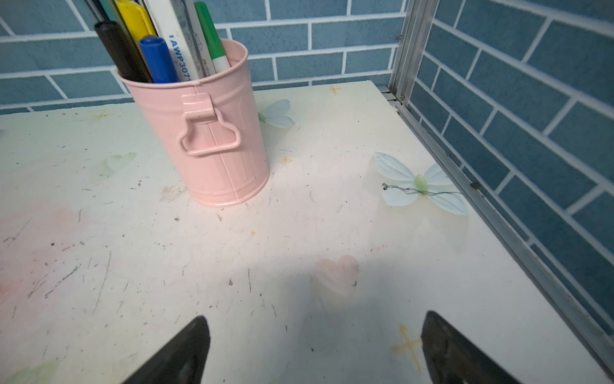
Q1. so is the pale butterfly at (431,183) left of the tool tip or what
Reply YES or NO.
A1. NO

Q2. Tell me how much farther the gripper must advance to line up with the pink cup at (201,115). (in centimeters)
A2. about 10.1 centimeters

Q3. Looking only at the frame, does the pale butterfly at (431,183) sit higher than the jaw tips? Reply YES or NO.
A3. YES

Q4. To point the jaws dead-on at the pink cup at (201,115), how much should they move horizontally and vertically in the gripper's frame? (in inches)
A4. left: 3.0 inches; up: 2.7 inches

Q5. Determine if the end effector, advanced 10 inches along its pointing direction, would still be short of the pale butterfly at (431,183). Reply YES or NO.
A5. NO

